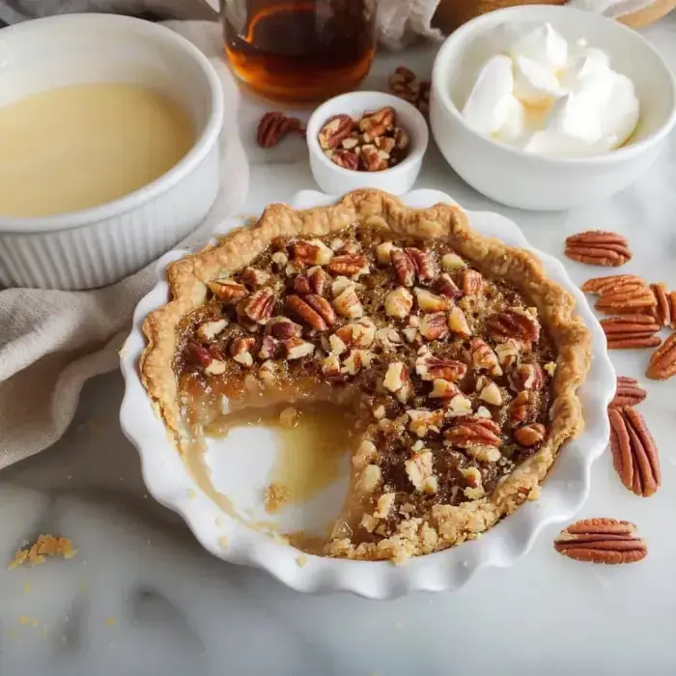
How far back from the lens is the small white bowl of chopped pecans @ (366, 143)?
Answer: about 59.7 centimeters
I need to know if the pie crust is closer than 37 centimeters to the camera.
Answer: no
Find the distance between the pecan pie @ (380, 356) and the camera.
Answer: about 51.3 centimeters
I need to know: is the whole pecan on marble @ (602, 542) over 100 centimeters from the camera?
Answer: no
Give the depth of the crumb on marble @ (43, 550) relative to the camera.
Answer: about 49.4 centimeters
